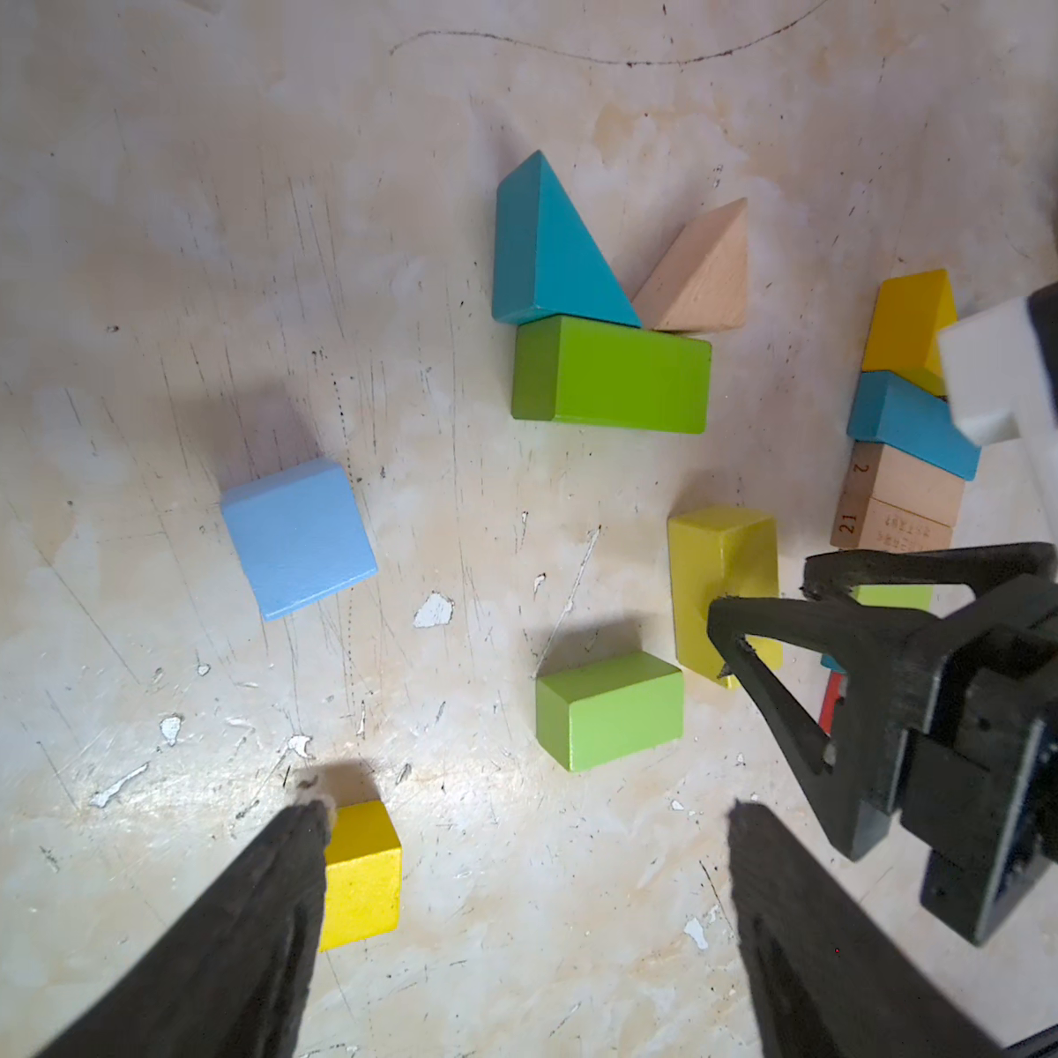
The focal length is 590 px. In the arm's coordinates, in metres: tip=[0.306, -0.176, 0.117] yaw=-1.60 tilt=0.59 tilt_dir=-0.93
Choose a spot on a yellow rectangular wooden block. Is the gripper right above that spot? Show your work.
Yellow rectangular wooden block: pixel (365, 853)
Spot straight below the gripper: (361, 643)
Error right in the picture ~ -0.005 m
Error up in the picture ~ -0.052 m
Picture right, in the arm's axes = (cos(yaw), sin(yaw)) = (cos(-1.60), sin(-1.60)) = (-0.029, -1.000)
Picture up, in the arm's axes = (-sin(yaw), cos(yaw)) = (1.000, -0.029)
Move = error right * picture right + error up * picture up = -0.005 * (-0.029, -1.000) + (-0.052) * (1.000, -0.029) = (-0.052, 0.007) m
New position = tip + move = (0.306, -0.176) + (-0.052, 0.007) = (0.254, -0.169) m
Distance to move = sqrt((-0.052)**2 + 0.007**2) = 0.052 m
Lined up (within 0.02 m)? 0.052 >= 0.02, so no
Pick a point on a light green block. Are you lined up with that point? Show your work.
Light green block: pixel (594, 372)
Spot straight below the gripper: (361, 643)
Error right in the picture ~ 0.067 m
Error up in the picture ~ 0.079 m
Picture right, in the arm's axes = (cos(yaw), sin(yaw)) = (cos(-1.60), sin(-1.60)) = (-0.029, -1.000)
Picture up, in the arm's axes = (-sin(yaw), cos(yaw)) = (1.000, -0.029)
Move = error right * picture right + error up * picture up = 0.067 * (-0.029, -1.000) + 0.079 * (1.000, -0.029) = (0.077, -0.069) m
New position = tip + move = (0.306, -0.176) + (0.077, -0.069) = (0.383, -0.245) m
Distance to move = sqrt(0.077**2 + (-0.069)**2) = 0.103 m
Lined up (within 0.02 m)? 0.103 >= 0.02, so no
